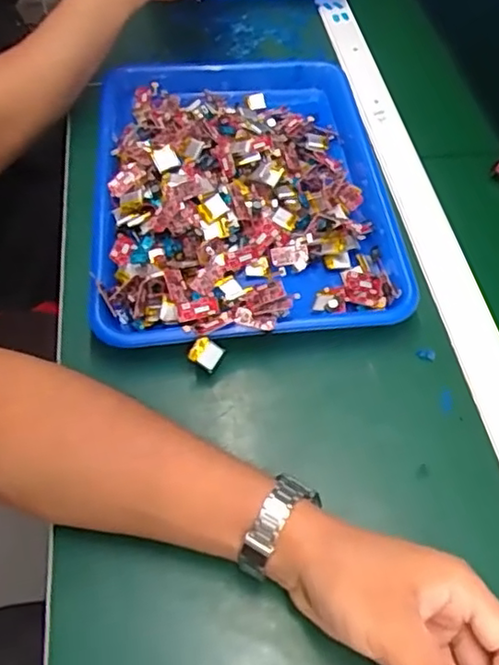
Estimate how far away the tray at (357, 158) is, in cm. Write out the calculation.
Edge pixels: (89, 257), (410, 259)
True size ~ 29.0 cm
Size in the image = sqrt((410 - 89)**2 + (259 - 257)**2) = 321 px
Focal length ~ 630 px
Distance = focal length * true size / size in the image = 630 * 29.0 / 321 = 56.9 cm
